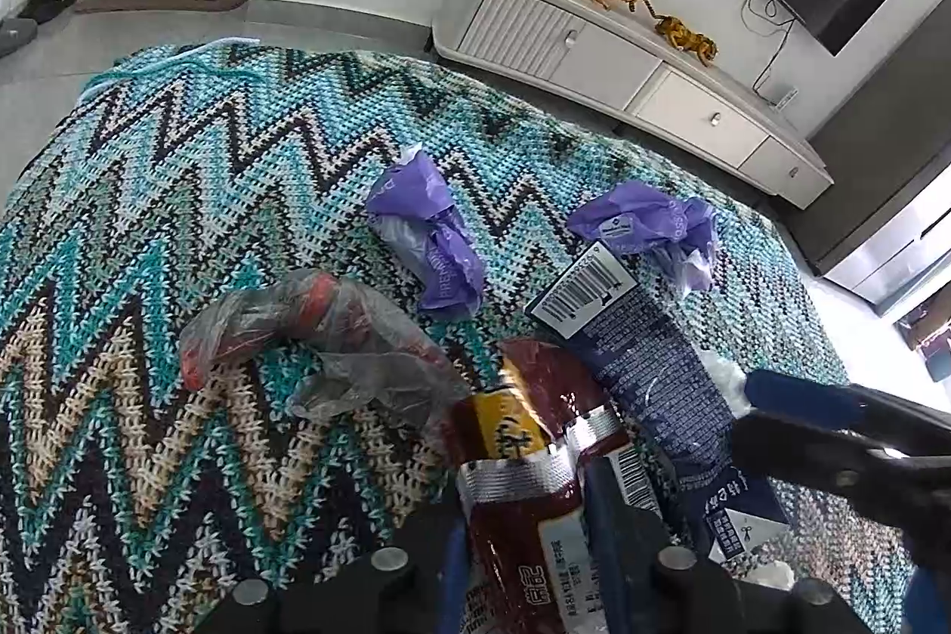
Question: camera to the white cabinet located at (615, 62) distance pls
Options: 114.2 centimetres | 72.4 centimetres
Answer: 114.2 centimetres

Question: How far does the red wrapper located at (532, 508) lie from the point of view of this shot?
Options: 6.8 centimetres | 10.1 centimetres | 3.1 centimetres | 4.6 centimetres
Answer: 10.1 centimetres

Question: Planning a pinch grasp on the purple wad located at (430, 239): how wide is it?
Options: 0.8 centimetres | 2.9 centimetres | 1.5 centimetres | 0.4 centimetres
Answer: 2.9 centimetres

